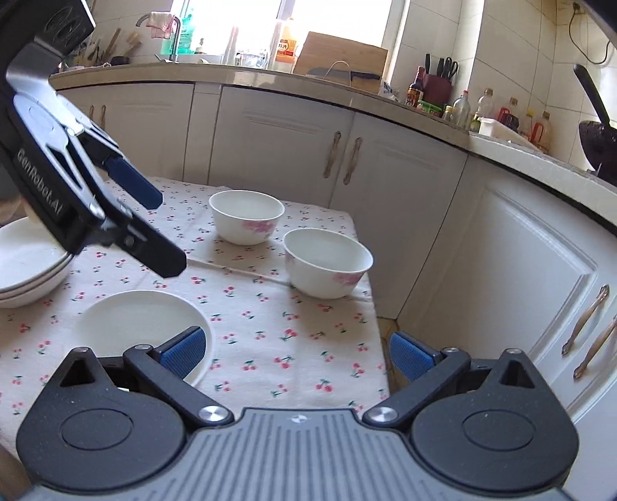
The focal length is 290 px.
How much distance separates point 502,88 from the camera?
0.745 meters

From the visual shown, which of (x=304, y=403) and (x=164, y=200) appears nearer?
(x=304, y=403)

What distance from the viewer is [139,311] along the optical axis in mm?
210

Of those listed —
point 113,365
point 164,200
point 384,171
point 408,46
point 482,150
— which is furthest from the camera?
point 408,46

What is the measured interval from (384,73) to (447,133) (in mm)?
574

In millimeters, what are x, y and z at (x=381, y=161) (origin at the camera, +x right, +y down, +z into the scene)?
(233, -295, 757)

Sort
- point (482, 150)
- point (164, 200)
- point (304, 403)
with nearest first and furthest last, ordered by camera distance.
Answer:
point (304, 403) < point (164, 200) < point (482, 150)

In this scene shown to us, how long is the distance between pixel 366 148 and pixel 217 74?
45.7 centimetres

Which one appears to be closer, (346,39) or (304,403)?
(304,403)

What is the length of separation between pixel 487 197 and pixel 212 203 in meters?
0.660

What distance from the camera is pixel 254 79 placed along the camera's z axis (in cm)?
62.0

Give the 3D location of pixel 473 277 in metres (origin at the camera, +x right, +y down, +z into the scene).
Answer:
(0.447, 0.031, 0.641)

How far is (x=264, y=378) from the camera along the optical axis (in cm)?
22.5

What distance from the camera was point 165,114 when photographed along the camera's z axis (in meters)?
0.704

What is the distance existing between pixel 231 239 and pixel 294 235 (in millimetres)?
92

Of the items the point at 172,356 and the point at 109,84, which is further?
the point at 109,84

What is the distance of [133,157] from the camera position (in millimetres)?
772

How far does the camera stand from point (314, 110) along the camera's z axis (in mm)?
696

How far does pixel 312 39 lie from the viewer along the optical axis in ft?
3.019

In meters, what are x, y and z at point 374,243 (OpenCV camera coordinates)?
(0.239, -0.068, 0.897)

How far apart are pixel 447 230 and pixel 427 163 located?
219mm

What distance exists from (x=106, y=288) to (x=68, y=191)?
246 millimetres

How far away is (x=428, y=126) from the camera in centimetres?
65.2
